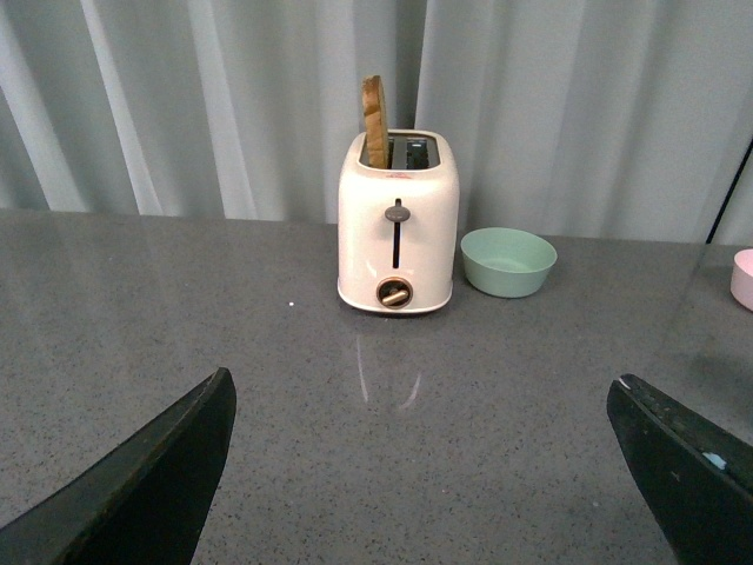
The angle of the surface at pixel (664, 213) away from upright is 3 deg.
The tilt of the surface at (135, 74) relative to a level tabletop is 88 deg.
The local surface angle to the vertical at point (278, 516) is 90 deg.
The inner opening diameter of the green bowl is 0.119 metres.
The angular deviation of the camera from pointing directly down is 60 deg.
